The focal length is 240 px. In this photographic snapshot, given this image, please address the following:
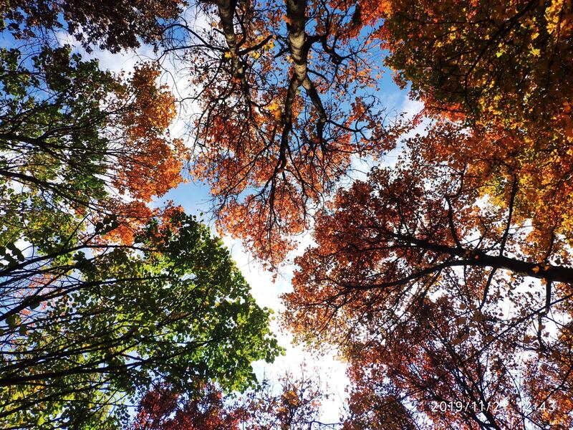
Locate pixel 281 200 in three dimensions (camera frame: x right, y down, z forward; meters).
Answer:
(-0.18, -0.58, 9.70)

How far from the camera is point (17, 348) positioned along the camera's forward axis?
466 cm

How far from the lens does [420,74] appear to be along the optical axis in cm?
689

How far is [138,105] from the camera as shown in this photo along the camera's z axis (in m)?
11.9

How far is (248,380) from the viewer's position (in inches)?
324

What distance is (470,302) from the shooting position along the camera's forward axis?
29.5 feet

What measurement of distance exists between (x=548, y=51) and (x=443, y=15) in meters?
2.63

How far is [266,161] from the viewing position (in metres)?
9.87

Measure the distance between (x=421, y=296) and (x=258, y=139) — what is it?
8729mm

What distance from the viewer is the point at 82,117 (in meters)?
8.30

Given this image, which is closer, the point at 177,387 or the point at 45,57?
the point at 177,387

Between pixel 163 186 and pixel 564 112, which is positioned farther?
pixel 163 186

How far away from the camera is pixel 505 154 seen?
382 inches

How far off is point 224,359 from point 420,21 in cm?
1097

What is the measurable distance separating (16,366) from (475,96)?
30.3 ft

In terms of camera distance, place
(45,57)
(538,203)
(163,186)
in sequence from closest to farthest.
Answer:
(45,57)
(538,203)
(163,186)

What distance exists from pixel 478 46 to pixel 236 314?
10184 mm

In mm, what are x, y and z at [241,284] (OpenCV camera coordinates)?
(-1775, 2725, 9531)

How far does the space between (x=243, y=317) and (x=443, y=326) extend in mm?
8356

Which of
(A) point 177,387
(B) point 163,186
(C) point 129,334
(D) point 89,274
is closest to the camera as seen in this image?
(C) point 129,334

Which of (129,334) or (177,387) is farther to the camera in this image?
(177,387)

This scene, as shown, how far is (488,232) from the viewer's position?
38.2 feet

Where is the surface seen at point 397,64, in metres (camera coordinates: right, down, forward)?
(3.36, -4.52, 7.36)
